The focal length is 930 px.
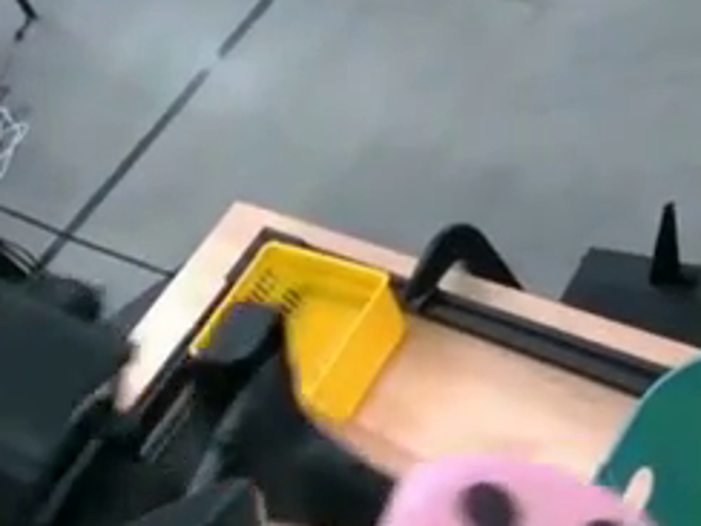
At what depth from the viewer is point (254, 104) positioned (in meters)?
3.024

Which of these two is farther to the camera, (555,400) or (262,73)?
(262,73)

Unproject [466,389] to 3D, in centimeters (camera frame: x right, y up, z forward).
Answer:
(8.4, -9.0, 65.8)

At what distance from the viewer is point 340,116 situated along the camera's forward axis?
2719mm

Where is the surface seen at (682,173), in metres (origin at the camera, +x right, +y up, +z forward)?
(0.683, 0.187, 1.868)

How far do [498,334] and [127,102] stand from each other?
3.041 meters

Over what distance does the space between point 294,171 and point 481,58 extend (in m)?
0.593

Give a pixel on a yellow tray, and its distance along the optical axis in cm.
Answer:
[311,317], 79.1 cm

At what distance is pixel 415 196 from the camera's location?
2303 millimetres

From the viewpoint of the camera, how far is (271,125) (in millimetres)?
2894

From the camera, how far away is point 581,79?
2.244m

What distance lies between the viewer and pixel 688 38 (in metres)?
2.118

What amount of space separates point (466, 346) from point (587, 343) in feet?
0.343

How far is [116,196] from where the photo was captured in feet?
10.325

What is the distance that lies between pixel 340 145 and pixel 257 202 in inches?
11.00

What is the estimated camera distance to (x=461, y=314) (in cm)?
69.1

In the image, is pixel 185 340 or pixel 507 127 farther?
pixel 507 127

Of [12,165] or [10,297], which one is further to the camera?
[12,165]
